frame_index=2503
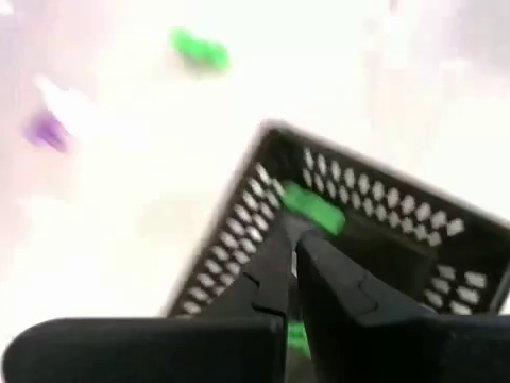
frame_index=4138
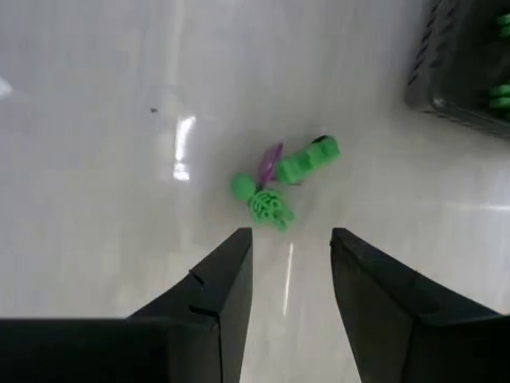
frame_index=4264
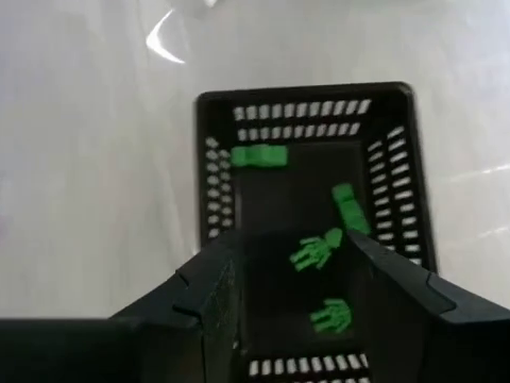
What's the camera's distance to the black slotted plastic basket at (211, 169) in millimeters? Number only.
183
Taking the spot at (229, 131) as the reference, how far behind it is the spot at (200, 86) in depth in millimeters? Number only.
32
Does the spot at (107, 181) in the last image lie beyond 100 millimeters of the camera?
yes
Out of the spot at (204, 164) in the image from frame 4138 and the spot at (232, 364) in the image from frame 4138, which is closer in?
spot at (232, 364) in the image from frame 4138
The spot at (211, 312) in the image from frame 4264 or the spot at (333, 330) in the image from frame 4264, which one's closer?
spot at (211, 312) in the image from frame 4264
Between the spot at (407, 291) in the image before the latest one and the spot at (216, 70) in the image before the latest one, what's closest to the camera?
spot at (407, 291) in the image before the latest one
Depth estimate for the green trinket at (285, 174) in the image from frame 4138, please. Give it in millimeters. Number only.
151
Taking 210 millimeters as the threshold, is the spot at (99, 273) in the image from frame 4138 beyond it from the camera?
no
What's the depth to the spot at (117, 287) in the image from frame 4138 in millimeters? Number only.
168
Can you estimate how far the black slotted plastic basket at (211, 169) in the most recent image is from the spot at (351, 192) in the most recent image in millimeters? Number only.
85
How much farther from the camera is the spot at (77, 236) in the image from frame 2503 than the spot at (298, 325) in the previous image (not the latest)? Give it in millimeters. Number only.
45
